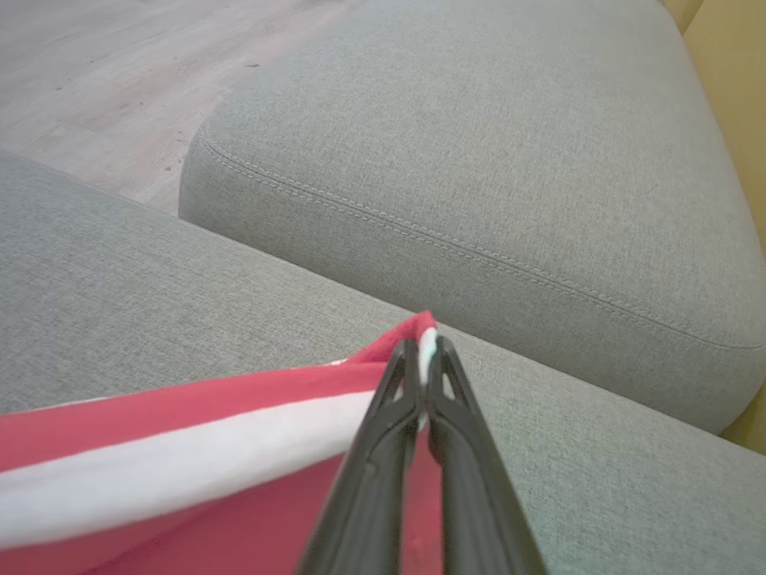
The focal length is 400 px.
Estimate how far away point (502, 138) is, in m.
0.35
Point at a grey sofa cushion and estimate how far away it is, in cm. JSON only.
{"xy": [469, 158], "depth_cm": 33.3}
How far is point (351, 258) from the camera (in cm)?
32.1
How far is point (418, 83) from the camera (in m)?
0.39
